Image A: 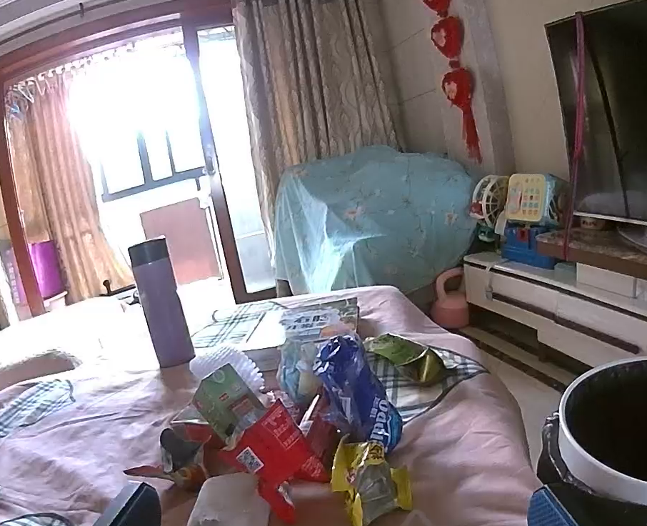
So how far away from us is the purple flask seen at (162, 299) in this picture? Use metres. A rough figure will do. 0.6 m
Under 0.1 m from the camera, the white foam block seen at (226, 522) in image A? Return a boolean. False
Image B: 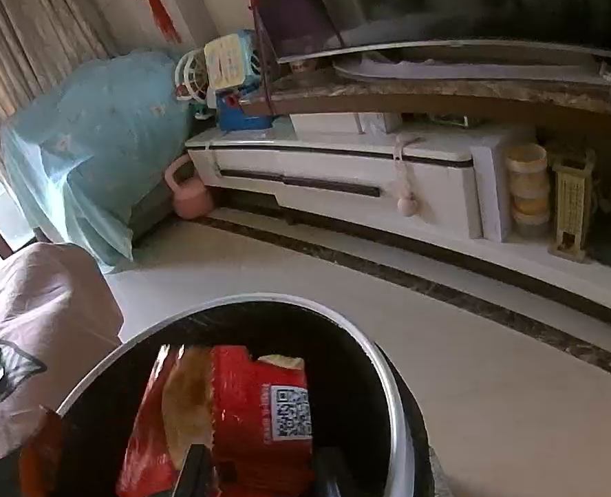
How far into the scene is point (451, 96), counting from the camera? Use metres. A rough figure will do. 0.8 m
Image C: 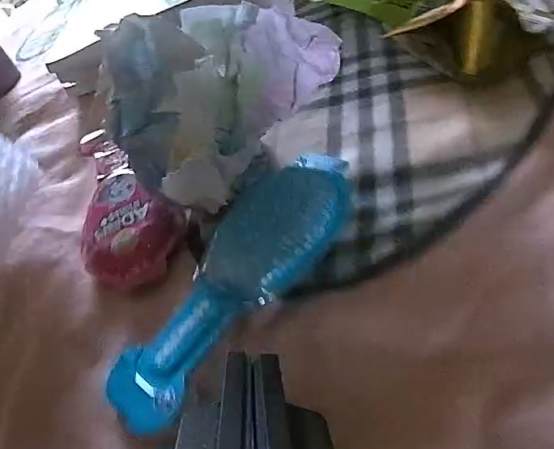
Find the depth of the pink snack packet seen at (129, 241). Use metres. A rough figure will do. 0.2 m
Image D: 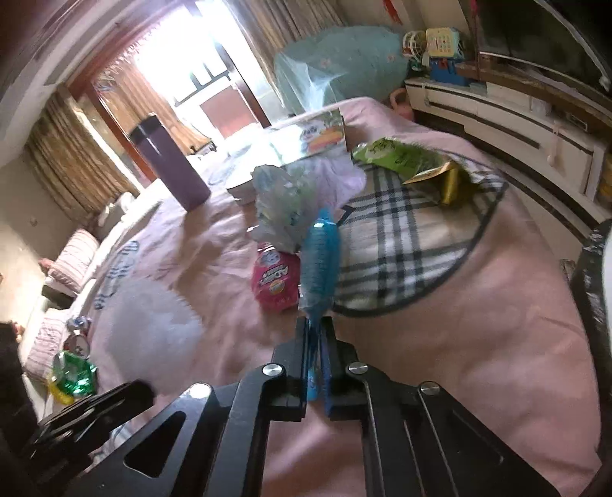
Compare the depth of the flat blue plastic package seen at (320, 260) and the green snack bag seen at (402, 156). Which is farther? The green snack bag
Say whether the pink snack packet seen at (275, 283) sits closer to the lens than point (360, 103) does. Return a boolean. True
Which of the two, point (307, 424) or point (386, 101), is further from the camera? Point (386, 101)
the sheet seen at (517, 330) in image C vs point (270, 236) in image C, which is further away Point (270, 236) in image C
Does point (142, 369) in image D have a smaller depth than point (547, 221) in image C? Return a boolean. True
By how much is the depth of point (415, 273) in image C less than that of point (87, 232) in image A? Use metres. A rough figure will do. 3.4 m
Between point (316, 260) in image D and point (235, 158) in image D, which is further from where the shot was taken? Point (235, 158) in image D
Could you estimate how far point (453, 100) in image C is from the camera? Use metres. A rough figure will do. 0.2 m
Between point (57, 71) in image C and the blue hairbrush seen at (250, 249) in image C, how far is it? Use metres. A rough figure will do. 0.2 m
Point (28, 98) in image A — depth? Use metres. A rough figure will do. 2.8 m
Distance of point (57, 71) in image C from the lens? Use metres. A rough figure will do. 0.3 m
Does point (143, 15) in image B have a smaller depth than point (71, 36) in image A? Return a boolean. True
